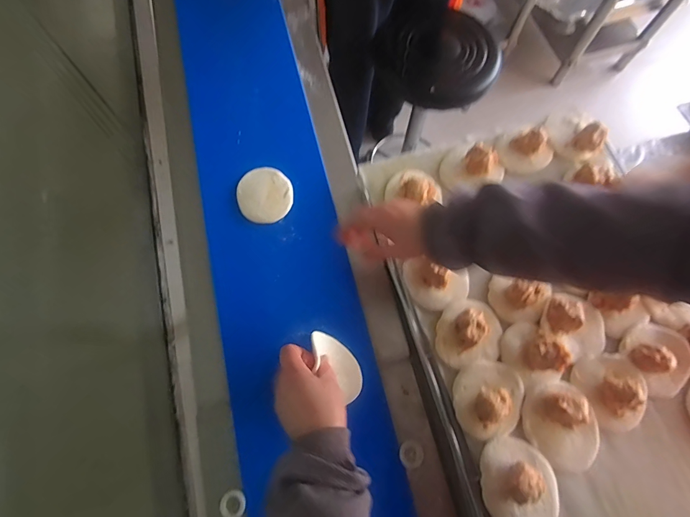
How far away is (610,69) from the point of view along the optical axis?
5.723ft

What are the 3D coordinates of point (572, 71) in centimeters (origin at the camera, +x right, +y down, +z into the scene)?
(104.7, -86.1, 173.2)

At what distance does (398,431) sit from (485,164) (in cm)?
39.9

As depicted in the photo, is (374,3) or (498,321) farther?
(374,3)

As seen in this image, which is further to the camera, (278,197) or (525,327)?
(278,197)

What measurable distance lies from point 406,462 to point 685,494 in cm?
32.6

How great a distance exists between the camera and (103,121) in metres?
0.92

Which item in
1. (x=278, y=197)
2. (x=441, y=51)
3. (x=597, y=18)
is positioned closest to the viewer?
(x=278, y=197)

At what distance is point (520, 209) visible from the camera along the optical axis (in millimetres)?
348

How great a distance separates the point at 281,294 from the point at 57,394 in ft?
2.57

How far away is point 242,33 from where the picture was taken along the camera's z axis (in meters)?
0.74

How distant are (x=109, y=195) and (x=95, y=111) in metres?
0.20

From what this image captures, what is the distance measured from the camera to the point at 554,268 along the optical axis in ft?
1.15

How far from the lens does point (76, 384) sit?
3.088 ft

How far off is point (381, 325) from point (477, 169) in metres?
0.28

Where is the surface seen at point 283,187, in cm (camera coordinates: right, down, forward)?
(-9.7, -11.3, 59.6)

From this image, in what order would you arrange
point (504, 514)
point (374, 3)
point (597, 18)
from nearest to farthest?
point (504, 514) < point (374, 3) < point (597, 18)

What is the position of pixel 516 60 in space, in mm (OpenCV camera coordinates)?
(804, -927, 1758)

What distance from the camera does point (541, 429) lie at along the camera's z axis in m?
0.46

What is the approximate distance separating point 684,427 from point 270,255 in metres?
0.59

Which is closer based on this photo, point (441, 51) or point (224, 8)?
point (224, 8)

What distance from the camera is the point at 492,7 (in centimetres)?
169.3

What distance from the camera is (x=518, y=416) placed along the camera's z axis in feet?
1.52
